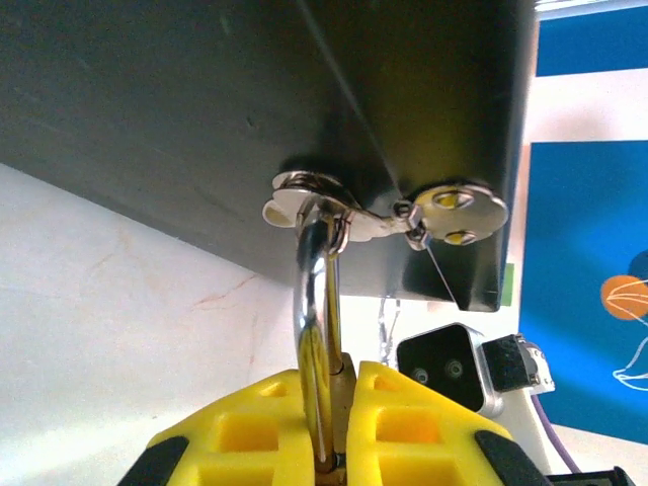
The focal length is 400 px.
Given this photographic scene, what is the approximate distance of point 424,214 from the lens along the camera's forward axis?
7.2cm

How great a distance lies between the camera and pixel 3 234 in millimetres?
80

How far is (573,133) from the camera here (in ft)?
2.012

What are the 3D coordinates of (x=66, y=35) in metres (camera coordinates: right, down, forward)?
(-0.030, -0.024, 0.045)

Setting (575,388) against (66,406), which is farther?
(575,388)

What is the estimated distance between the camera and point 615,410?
1.757 feet

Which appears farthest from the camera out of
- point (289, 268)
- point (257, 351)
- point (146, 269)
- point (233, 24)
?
point (257, 351)

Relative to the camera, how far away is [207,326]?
0.140 metres

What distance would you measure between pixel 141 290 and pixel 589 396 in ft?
2.094

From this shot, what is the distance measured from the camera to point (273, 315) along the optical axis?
0.596 feet

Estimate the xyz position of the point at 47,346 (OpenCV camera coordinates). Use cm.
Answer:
(-6.3, 2.4, 9.0)

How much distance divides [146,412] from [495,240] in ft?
0.358

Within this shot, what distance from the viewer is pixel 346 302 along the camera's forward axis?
0.872 ft

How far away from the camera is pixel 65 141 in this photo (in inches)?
2.70

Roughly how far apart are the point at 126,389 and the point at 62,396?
18 millimetres

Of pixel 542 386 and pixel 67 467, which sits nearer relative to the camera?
pixel 67 467

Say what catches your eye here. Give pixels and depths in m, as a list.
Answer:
- padlock (316, 293): 0.062 m
- clasp (334, 207): 0.070 m

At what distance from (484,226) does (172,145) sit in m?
0.057
